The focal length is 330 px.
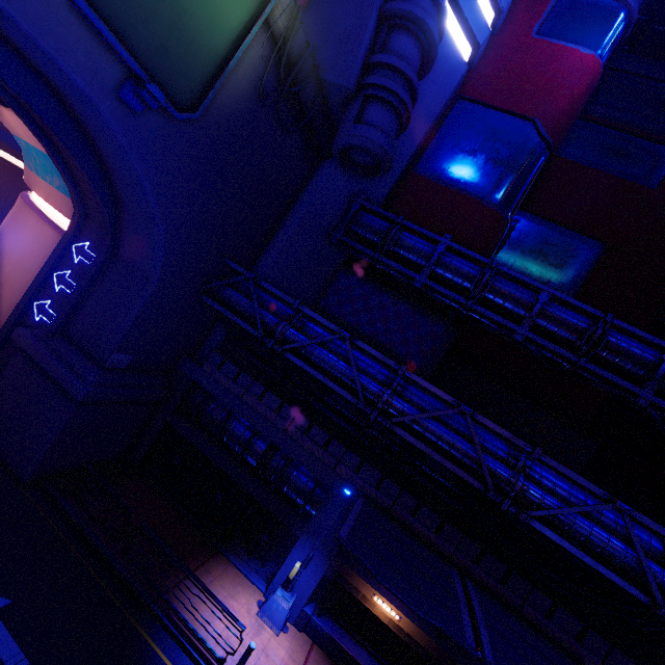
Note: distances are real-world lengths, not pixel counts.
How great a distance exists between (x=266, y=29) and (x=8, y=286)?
15.9 m

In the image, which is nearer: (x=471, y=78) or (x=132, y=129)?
(x=132, y=129)

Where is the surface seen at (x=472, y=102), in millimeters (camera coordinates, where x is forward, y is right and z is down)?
(19609, 8242, -13573)

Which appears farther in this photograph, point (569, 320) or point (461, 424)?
point (569, 320)

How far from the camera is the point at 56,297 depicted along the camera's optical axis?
44.4ft

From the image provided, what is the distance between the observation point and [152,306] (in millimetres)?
12984

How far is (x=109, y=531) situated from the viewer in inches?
468

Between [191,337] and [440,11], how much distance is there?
17672mm

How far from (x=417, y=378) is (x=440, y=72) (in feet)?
57.1

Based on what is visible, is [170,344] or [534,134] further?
[534,134]

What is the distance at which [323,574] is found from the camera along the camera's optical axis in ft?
42.1

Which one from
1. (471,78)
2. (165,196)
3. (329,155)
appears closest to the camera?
(165,196)

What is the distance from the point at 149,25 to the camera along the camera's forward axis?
777 centimetres

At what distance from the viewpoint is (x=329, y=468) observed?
1348 centimetres

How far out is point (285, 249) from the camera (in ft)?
55.6

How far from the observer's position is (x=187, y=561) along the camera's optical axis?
12.6m

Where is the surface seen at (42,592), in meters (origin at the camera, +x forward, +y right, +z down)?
(9.22, -8.05, 7.22)

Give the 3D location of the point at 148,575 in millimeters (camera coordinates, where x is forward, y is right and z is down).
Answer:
(11250, -6240, 8209)

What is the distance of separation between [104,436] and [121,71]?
511 inches

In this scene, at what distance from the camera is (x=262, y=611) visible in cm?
1227

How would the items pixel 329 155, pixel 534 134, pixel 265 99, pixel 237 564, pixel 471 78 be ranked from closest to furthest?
pixel 265 99
pixel 237 564
pixel 329 155
pixel 534 134
pixel 471 78

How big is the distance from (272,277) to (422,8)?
41.6ft

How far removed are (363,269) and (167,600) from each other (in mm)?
16454
